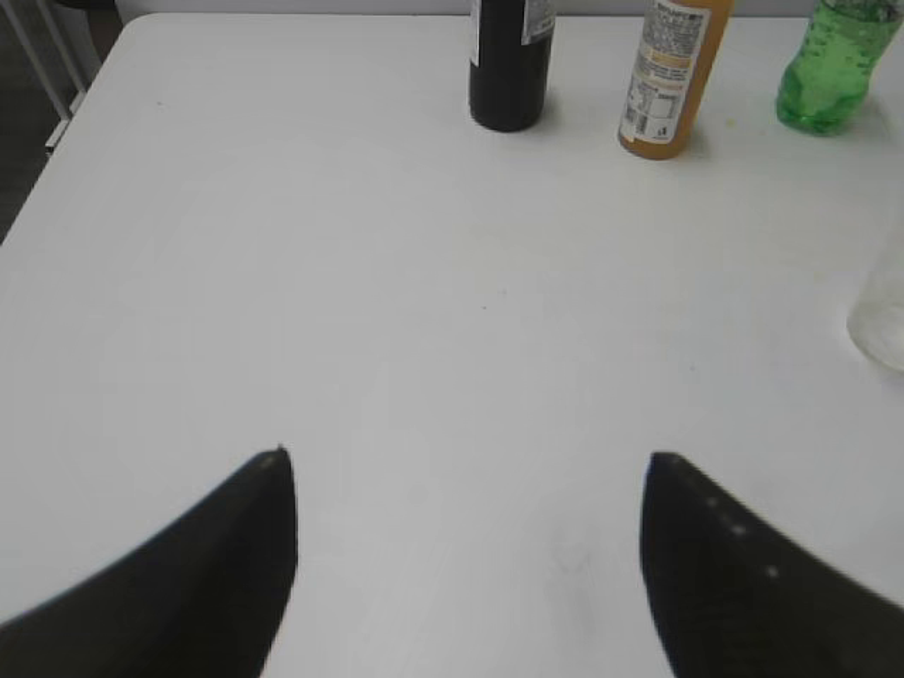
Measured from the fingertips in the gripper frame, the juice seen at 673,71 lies 14 cm to the right, 6 cm up and 40 cm forward.
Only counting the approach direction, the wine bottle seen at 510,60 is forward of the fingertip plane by 44 cm.
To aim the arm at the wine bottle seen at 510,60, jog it 3 cm to the right and 7 cm up.
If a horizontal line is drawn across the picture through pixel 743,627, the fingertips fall above it.
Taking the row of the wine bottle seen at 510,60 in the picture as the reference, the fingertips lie below it.
